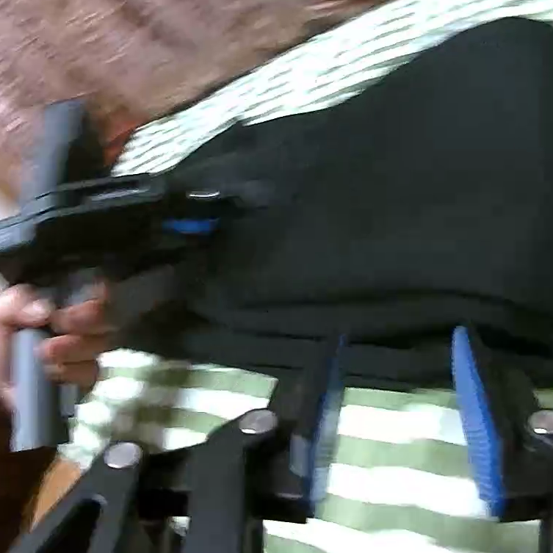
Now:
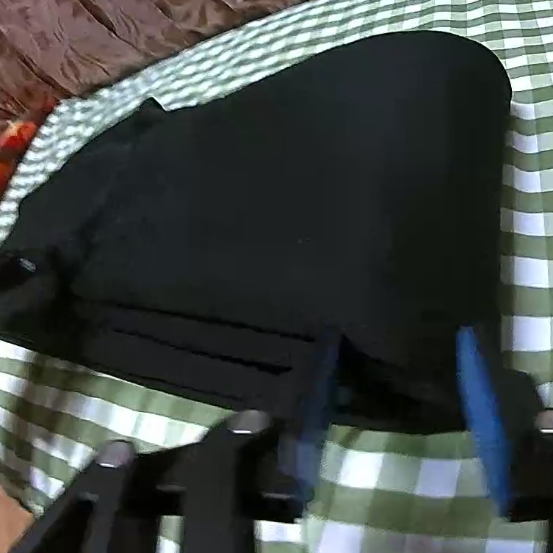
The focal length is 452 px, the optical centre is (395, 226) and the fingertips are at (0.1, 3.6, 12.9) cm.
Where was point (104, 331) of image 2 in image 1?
[225, 332]
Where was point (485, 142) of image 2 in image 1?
out of view
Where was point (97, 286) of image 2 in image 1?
[217, 287]
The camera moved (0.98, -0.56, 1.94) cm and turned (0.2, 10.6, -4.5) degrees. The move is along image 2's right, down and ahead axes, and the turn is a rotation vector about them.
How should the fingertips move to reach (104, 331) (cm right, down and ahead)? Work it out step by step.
Same point in image 1: (225, 332)
Lens distortion: too large to triangulate
Estimated depth ≈ 19.5 cm
Right of the camera ≈ -15.1 cm
Down from the camera ≈ 5.4 cm
From the fingertips = (right, down, depth) - fingertips = (-15.1, 5.4, 19.5) - (0.1, 3.6, 12.9) = (-15.2, 1.8, 6.6) cm
Between the fingers? no
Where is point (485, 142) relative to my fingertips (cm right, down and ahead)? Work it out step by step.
Same point in image 1: out of view, so can't triangulate
Estimated depth ≈ 18.0 cm
Right of the camera = (x - centre x) × depth / focal length = (485 - 395) × 18.0 / 452 = 3.6 cm
Down from the camera = (y - centre y) × depth / focal length = (142 - 226) × 18.0 / 452 = -3.3 cm
From the fingertips = (right, down, depth) - fingertips = (3.6, -3.3, 18.0) - (0.1, 3.6, 12.9) = (3.5, -6.9, 5.1) cm
Between the fingers? no
